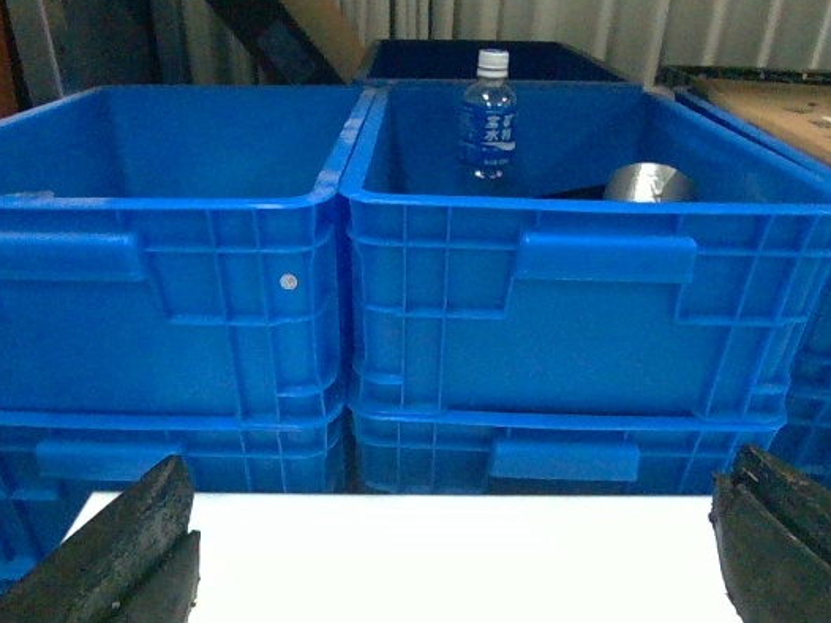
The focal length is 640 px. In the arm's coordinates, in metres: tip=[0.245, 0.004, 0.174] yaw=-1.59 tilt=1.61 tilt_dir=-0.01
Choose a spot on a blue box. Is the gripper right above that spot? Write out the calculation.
Blue box: pixel (504, 298)
Where the gripper would land: below the picture
Offset right in the picture ≈ 0.056 m
Offset up in the picture ≈ 0.284 m
Picture right, in the arm's axes = (cos(yaw), sin(yaw)) = (cos(-1.59), sin(-1.59)) = (-0.019, -1.000)
Picture up, in the arm's axes = (-sin(yaw), cos(yaw)) = (1.000, -0.019)
Move = offset right × picture right + offset up × picture up = 0.056 × (-0.019, -1.000) + 0.284 × (1.000, -0.019) = (0.283, -0.061) m
New position = tip + move = (0.245, 0.004) + (0.283, -0.061) = (0.528, -0.057) m
Distance to move = √(0.283² + (-0.061)²) = 0.289 m
Lined up (within 0.02 m)? 0.289 ≥ 0.02, so no
